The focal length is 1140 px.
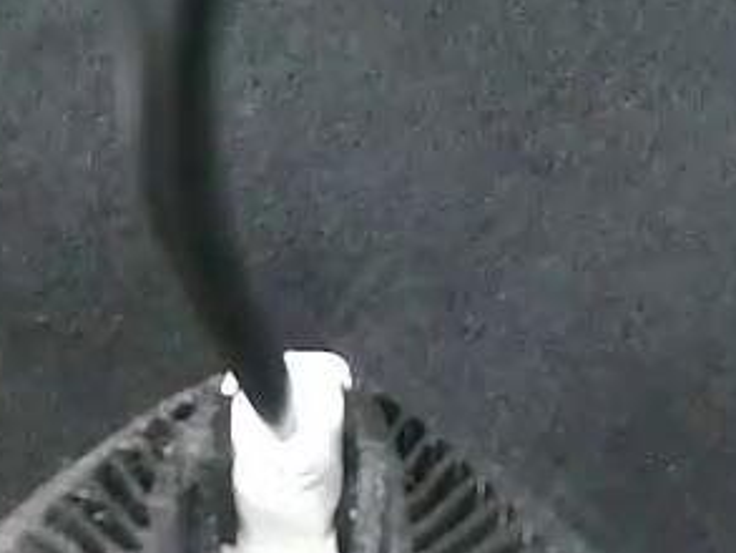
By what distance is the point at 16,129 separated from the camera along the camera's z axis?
0.225 metres

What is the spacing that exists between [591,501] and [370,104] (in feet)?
0.297

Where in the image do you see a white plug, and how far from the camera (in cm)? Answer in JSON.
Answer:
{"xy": [285, 514], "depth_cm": 12.7}

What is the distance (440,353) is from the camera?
22.7 cm

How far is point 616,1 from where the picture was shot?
9.22 inches

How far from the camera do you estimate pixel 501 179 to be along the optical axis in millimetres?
230

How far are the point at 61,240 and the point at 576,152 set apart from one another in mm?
105

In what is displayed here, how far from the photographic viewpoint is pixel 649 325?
0.230 meters

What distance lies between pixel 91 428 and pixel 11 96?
0.222ft

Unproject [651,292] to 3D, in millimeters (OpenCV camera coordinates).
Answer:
(57, 3, 231)

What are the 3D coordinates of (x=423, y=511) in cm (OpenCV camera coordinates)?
(0.5, 2.2, 10.9)

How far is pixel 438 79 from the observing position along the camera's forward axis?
231 millimetres

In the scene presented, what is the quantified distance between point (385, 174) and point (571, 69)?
0.044m

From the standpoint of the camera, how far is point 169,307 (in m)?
0.224

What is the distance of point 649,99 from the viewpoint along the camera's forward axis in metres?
0.234
